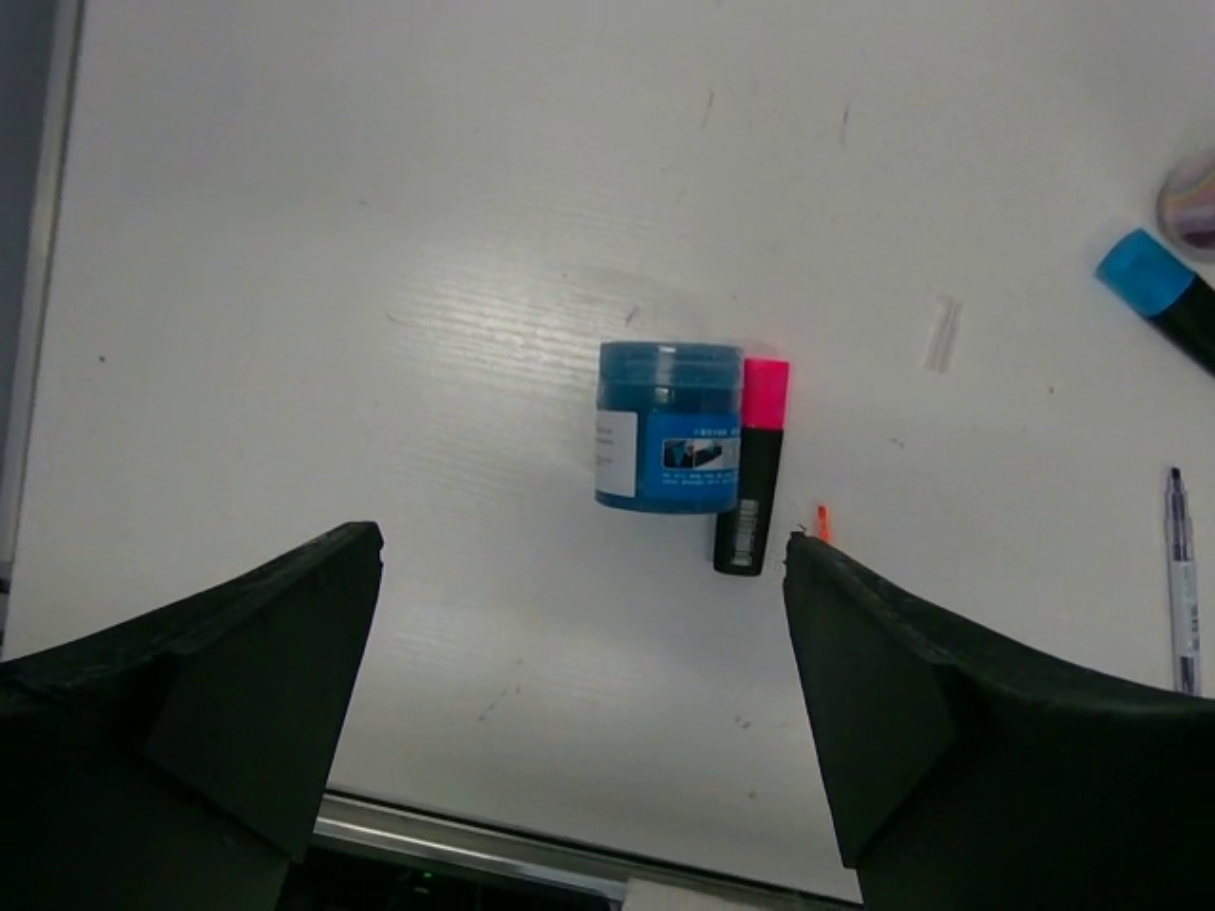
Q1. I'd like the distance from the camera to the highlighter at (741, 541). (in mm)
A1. 359 millimetres.

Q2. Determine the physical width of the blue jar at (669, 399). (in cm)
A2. 6.0 centimetres.

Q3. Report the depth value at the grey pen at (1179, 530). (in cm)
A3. 36.1 centimetres.

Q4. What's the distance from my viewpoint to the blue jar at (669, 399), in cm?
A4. 30.4 centimetres.

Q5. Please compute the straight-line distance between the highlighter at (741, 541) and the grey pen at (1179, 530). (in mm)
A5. 216 millimetres.

